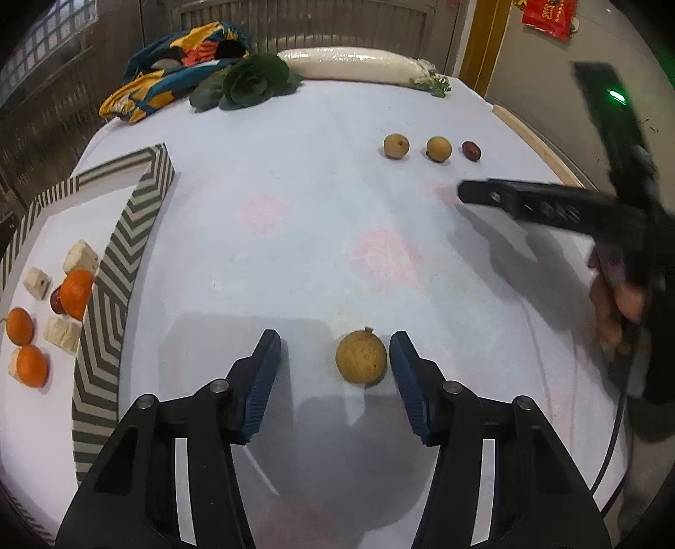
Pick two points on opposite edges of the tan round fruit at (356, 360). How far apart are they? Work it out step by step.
Real span ≈ 2.3 cm
Edge pixels: (336, 367), (386, 350)
Apparent span = √((386 - 336)² + (367 - 350)²) = 53 px
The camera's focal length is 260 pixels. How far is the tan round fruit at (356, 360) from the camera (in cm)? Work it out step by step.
Depth = focal length · real span / apparent span = 260 · 2.3 / 53 = 11.3 cm
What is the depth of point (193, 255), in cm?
15.1
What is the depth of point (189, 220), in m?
0.17
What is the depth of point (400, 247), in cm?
16.5
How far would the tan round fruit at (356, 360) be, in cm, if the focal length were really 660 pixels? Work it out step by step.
Depth = focal length · real span / apparent span = 660 · 2.3 / 53 = 28.6 cm
